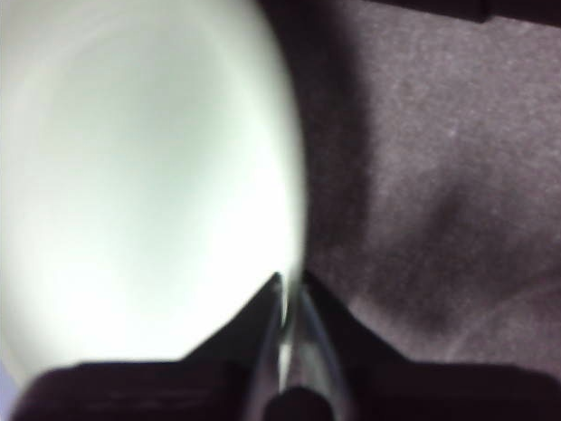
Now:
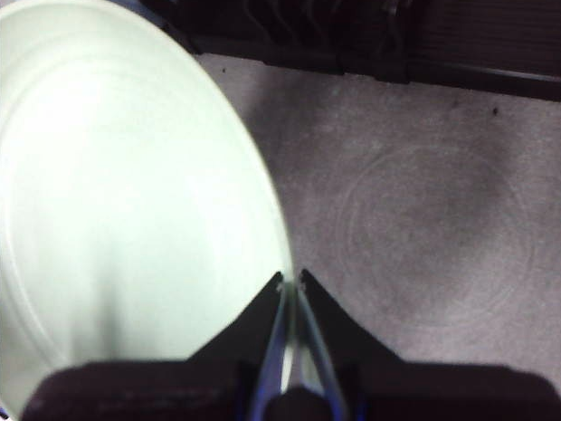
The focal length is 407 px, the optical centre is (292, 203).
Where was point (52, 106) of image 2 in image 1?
out of view
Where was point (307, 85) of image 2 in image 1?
[363, 42]
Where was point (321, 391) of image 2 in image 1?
on the gripper
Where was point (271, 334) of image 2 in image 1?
on the gripper
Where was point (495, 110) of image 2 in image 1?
out of view
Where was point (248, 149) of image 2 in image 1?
moved
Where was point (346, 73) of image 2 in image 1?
[471, 16]
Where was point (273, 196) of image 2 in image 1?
moved
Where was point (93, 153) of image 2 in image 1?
out of view
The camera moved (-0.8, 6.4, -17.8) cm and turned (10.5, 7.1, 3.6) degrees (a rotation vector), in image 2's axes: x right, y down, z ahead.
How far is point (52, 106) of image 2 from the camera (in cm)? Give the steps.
In image 1: out of view, so can't triangulate
Depth ≈ 17.8 cm
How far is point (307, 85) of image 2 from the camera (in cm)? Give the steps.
In image 1: (363, 42)
Lens distortion: small
Corrected for the turn = (363, 42) rotated by (-10.5, -7.1, -3.6) degrees = (302, 122)
Parallax in y = 122 - 85 = 37 px
Pixels from centre = 122 - 203 = -81 px
Depth = (focal length × move down - pixels from centre × move ahead) / parallax = (407 × 6.4 - (-81) × (-17.8)) / 37 = (2604.8 - 1441.8) / 37 = 1163 / 37 = 31.4 cm
